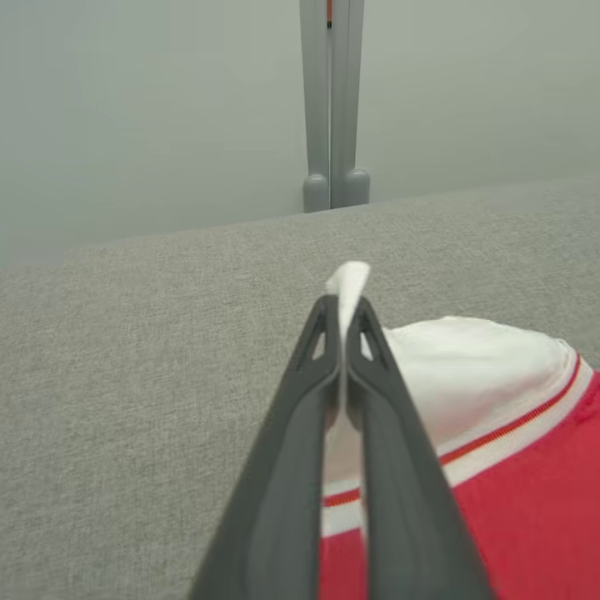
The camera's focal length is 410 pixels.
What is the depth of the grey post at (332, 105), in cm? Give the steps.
Real span ≈ 7.3 cm
Opposite edges: (304, 106), (357, 105)
Span in the image = √((357 - 304)² + (106 - 105)²) = 53 px
Depth = focal length · real span / span in the image = 410 · 7.3 / 53 = 56.5 cm
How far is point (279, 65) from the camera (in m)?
0.496
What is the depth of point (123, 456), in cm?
17.1
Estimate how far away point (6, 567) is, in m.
0.142
